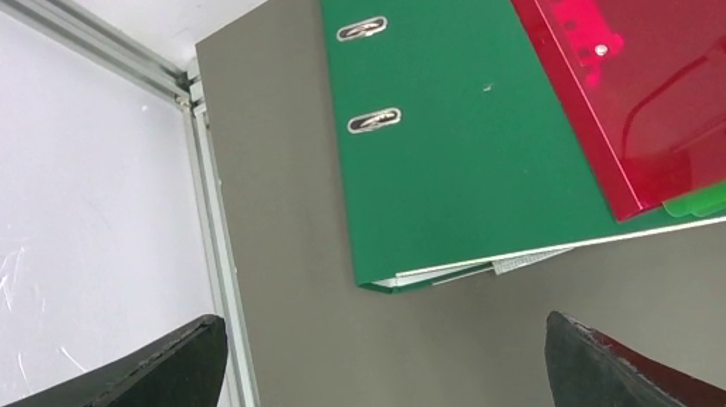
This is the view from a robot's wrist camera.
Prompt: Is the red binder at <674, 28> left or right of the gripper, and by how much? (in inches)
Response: right: 7.5 inches

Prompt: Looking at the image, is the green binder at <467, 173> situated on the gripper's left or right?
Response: right

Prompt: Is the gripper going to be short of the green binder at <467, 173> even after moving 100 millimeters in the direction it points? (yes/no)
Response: yes

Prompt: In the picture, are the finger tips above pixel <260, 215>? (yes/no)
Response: no

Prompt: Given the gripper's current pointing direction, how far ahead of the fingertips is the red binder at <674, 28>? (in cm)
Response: approximately 26.7 centimeters

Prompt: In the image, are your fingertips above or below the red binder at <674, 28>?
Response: below

